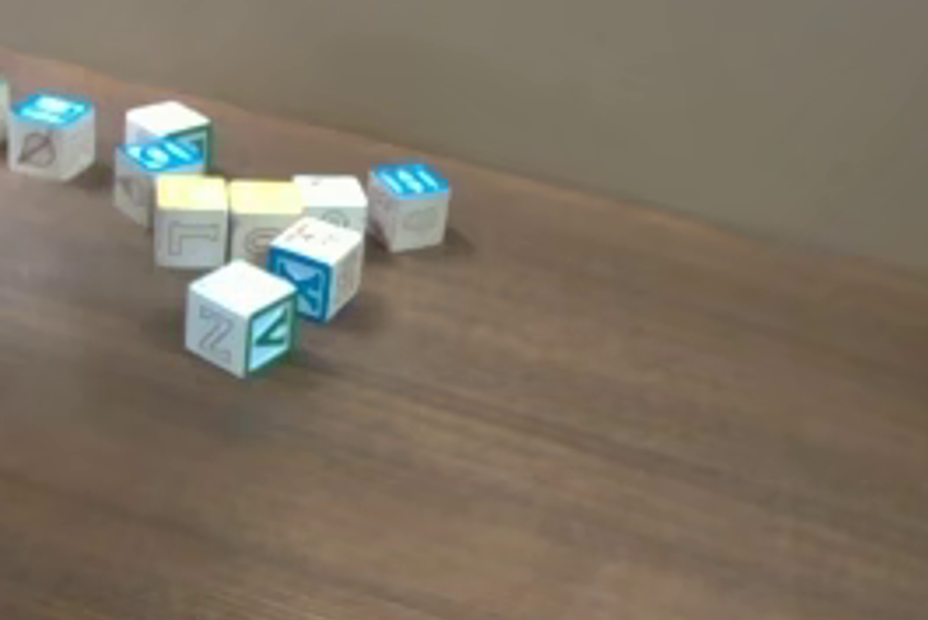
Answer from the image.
Input: Quick one: is the pale bird-marked cube at (239, 317) under 5.9cm wide?
[A] Yes
[B] No
Output: A
